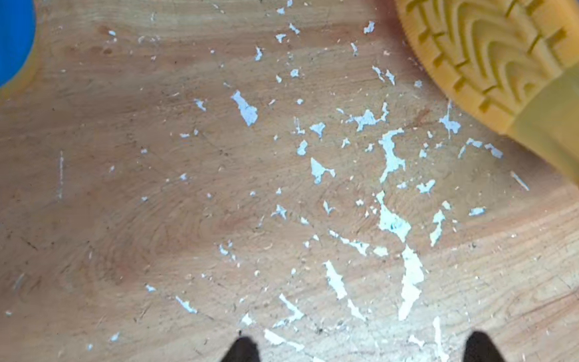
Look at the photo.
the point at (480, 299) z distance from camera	0.287 metres
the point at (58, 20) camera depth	0.241 metres
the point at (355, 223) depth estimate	0.271 metres
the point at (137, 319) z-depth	0.238 metres
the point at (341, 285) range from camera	0.265 metres
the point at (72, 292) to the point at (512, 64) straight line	0.229 metres
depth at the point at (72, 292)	0.232 metres
